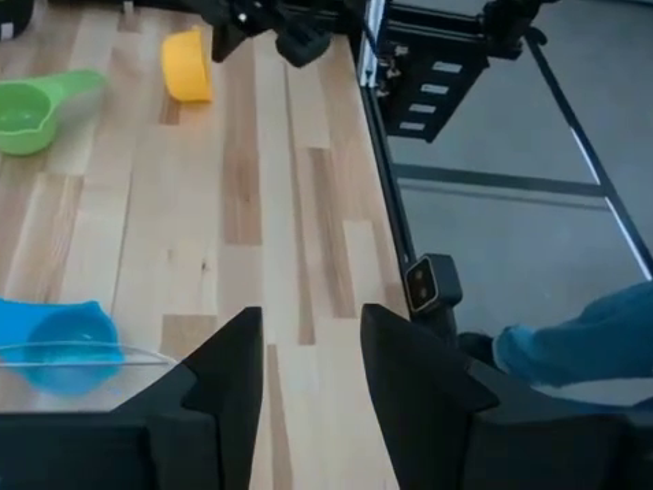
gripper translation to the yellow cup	Left 11 centimeters; up 9 centimeters; forward 42 centimeters
